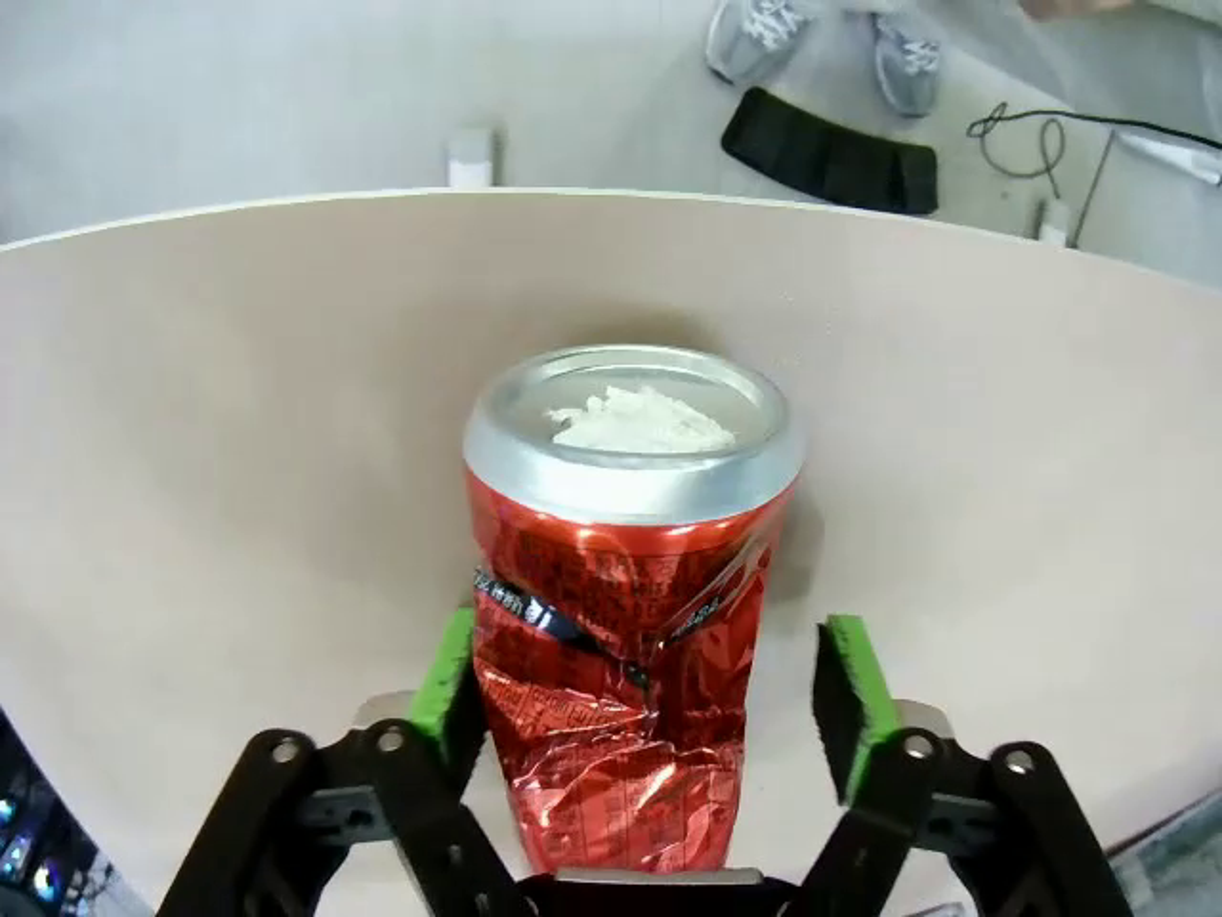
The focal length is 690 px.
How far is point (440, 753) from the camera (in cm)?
10.0
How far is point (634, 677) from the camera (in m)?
0.10
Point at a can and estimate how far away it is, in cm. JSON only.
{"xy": [621, 574], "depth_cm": 9.5}
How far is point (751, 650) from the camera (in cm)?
11.2
